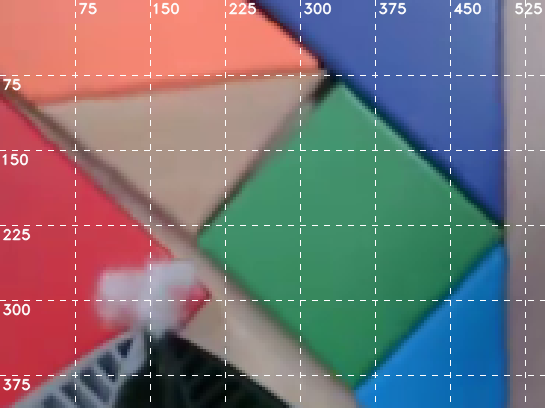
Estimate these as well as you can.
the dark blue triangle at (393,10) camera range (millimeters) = 119
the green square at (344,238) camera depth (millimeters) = 122
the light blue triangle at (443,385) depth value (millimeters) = 124
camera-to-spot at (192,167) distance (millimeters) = 123
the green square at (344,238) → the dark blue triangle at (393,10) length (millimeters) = 37
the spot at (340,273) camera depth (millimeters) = 123
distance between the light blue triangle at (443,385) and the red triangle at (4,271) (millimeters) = 76
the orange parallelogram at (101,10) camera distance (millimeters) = 119
